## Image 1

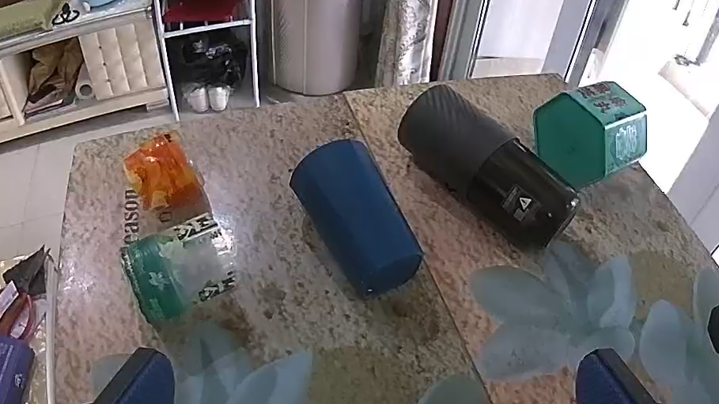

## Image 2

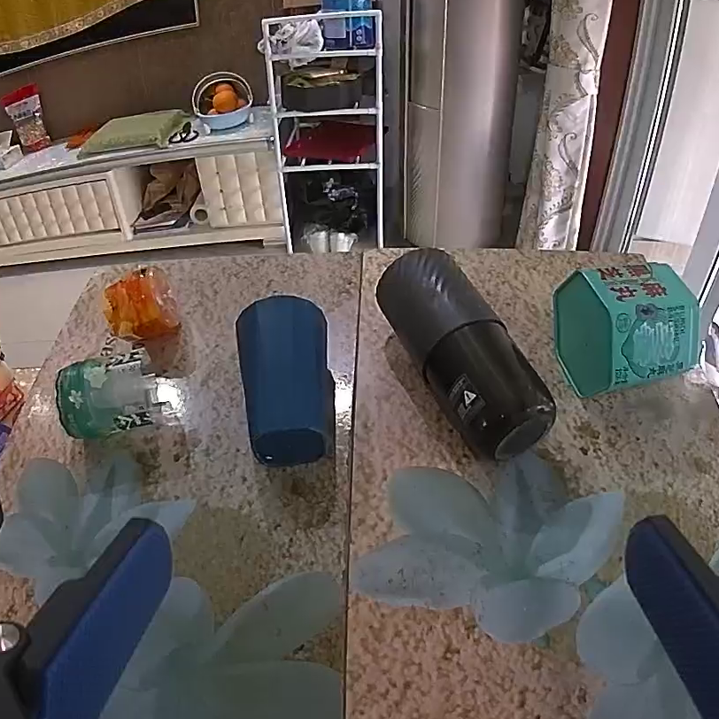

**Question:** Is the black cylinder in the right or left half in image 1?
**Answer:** right

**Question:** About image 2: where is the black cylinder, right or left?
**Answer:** right

